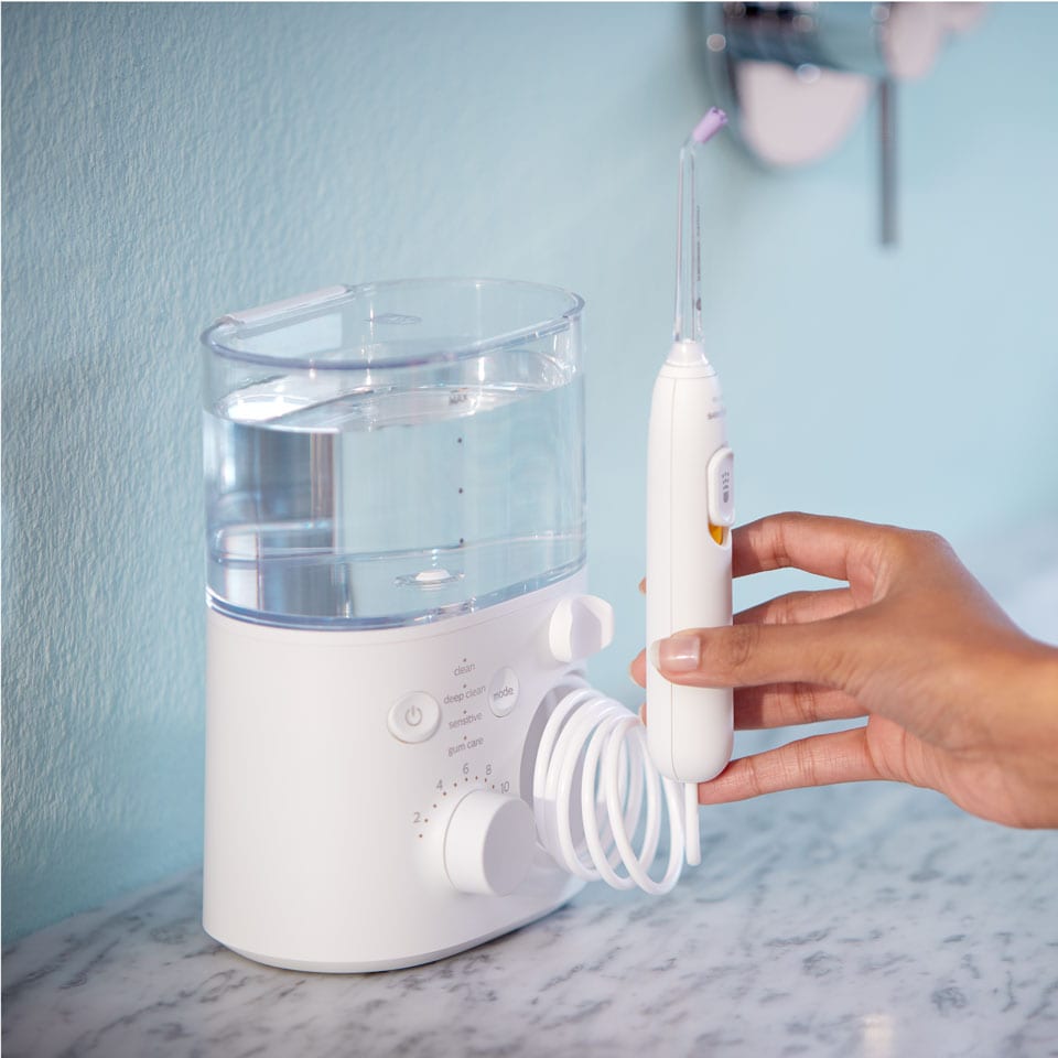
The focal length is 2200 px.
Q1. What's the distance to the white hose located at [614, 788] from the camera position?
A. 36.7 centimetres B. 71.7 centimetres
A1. B

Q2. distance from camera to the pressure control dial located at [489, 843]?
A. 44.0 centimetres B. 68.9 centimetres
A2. B

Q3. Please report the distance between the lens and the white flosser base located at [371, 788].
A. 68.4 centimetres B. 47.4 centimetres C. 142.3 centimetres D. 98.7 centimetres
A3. A

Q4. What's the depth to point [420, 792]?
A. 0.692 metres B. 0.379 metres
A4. A

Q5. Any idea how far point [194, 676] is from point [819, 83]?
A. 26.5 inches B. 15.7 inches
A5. B

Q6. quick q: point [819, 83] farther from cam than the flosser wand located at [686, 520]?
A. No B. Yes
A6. B

